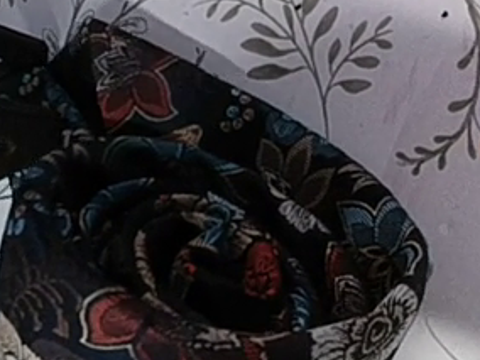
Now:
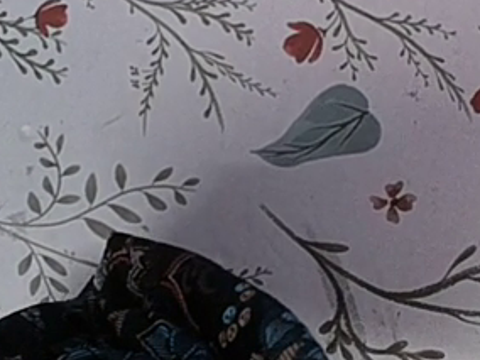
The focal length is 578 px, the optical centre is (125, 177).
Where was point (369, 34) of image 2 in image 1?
out of view
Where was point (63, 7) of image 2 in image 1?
out of view
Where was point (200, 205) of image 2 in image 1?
out of view
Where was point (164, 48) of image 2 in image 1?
out of view
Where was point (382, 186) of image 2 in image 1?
out of view
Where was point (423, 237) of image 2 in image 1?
out of view
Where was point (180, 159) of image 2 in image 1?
out of view
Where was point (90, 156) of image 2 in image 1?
out of view
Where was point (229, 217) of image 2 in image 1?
out of view
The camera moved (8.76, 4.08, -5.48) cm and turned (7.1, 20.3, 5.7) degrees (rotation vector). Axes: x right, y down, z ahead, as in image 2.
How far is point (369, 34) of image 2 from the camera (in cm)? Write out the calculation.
Match in image 1: out of view, so can't triangulate
Estimated depth ≈ 14.4 cm
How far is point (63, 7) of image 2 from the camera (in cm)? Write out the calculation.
Match in image 1: out of view, so can't triangulate
Estimated depth ≈ 17.4 cm
